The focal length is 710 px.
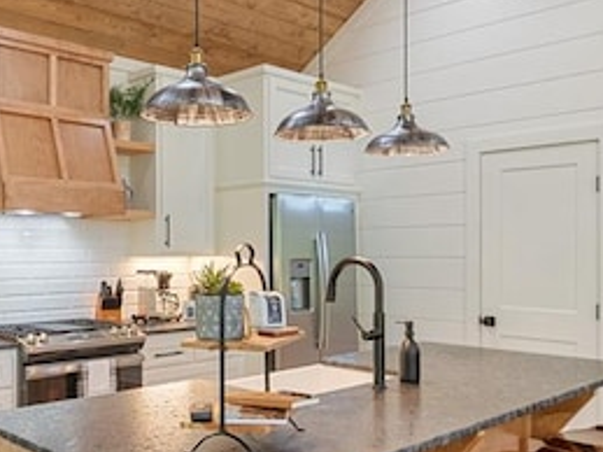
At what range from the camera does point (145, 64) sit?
4.99 metres

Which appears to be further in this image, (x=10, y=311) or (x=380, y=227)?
(x=380, y=227)

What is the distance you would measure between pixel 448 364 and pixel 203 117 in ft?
4.87

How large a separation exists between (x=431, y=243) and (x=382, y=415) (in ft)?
10.8

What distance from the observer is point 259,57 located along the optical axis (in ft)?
18.7

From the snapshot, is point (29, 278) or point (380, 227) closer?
point (29, 278)

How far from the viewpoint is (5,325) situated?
4.13 meters

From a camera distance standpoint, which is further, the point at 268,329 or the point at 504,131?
the point at 504,131

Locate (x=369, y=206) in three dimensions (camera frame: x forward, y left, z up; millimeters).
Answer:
(5570, -475, 142)

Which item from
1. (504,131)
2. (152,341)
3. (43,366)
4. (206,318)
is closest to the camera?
(206,318)

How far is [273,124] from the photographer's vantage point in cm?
483

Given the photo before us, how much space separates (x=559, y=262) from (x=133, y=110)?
9.49 feet

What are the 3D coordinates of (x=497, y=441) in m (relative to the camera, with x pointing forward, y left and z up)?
(2.86, -0.73, -0.84)

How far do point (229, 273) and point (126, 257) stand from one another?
3358 millimetres

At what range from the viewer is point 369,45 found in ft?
18.6

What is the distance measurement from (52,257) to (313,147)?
1.97m

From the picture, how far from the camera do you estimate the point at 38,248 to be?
14.4 ft

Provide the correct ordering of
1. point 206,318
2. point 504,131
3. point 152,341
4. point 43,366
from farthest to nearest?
point 504,131 > point 152,341 > point 43,366 > point 206,318

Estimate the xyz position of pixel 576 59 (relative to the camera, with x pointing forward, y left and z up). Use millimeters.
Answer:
(4718, -1624, 1003)

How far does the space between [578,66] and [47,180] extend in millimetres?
3278

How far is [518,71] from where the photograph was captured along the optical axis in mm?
4941

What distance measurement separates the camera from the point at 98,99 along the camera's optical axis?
436 cm

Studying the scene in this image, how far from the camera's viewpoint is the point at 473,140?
16.7 ft
